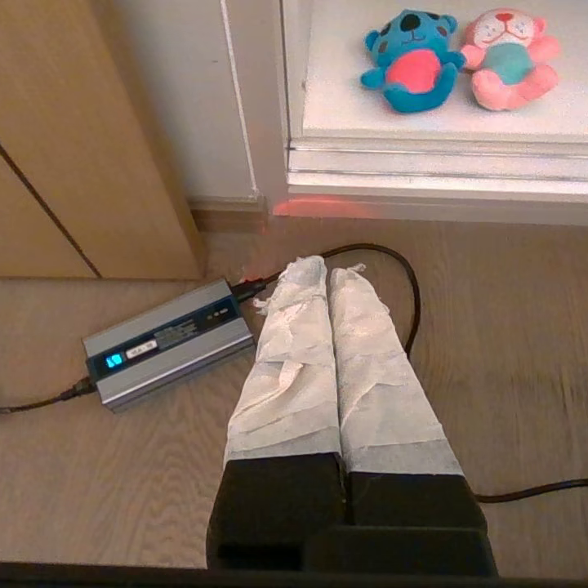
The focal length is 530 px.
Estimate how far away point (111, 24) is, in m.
0.437
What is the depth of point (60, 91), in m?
0.480
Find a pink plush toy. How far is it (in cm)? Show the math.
Pixel: (511, 47)
Opposite edges: (470, 69), (557, 43)
Size in the image = √((557 − 470)² + (69 − 43)²) = 91 px
Actual size ≈ 13.0 cm
Distance from the camera = focal length × actual size / size in the image = 530 × 13.0 / 91 = 75.7 cm
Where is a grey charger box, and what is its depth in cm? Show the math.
Pixel: (184, 336)
Opposite edges: (92, 379), (239, 311)
Size in the image = √((239 − 92)² + (379 − 311)²) = 162 px
Actual size ≈ 22.5 cm
Distance from the camera = focal length × actual size / size in the image = 530 × 22.5 / 162 = 73.6 cm
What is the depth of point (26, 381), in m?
0.802
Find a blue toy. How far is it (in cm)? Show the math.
Pixel: (417, 68)
Opposite edges: (371, 56), (462, 67)
Size in the image = √((462 − 371)² + (67 − 56)²) = 92 px
Actual size ≈ 14.6 cm
Distance from the camera = focal length × actual size / size in the image = 530 × 14.6 / 92 = 84.1 cm
